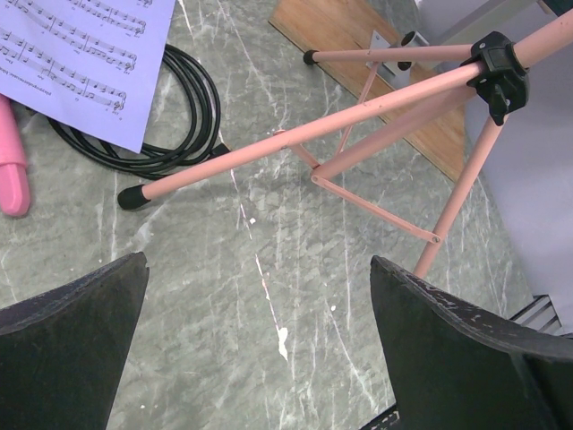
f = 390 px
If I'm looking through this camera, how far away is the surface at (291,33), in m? The surface at (291,33) sits about 0.555 m away.
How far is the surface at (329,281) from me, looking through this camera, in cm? The surface at (329,281) sits about 47.0 cm away.
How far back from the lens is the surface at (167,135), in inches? It's 15.7 in away.
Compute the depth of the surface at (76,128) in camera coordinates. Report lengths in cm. 31.0 cm or so.
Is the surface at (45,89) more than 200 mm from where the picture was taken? yes
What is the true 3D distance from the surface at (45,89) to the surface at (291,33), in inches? Straight line: 14.2 in.
